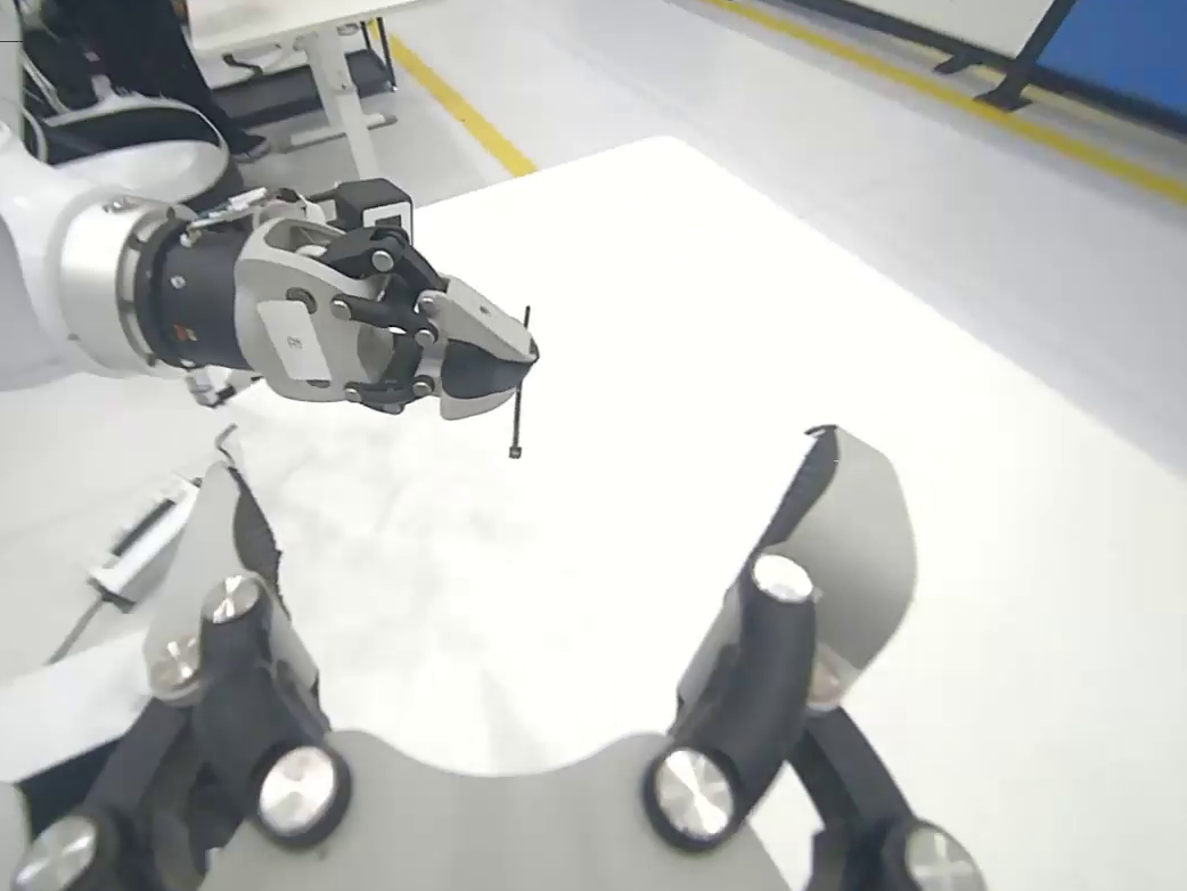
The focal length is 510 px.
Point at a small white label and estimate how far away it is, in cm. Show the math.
Location: (285, 319)
Edge pixels: (279, 301), (310, 380)
Size in the image = sqrt((310 - 279)^2 + (380 - 301)^2) = 85 px
True size: about 3.6 cm
Depth = focal length * true size / size in the image = 510 * 3.6 / 85 = 21.6 cm
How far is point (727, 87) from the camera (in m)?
1.862
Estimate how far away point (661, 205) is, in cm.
53.7
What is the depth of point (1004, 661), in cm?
29.3
